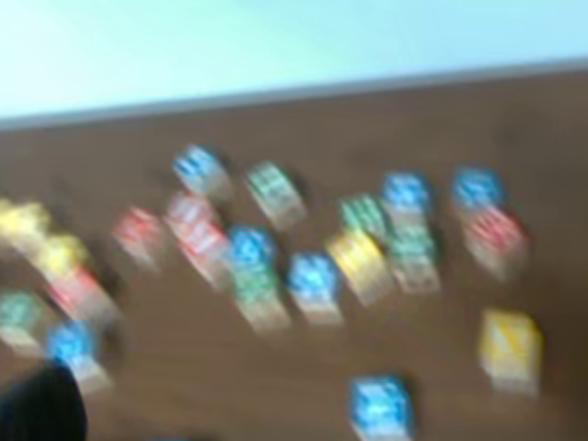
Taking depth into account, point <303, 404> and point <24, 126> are 0.489 m apart.
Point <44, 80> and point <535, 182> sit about 0.526 m from each other.
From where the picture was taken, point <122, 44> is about 0.673 m away.
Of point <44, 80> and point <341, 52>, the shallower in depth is point <341, 52>.
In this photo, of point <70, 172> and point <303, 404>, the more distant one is point <70, 172>.
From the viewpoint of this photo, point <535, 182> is 0.518 m away.
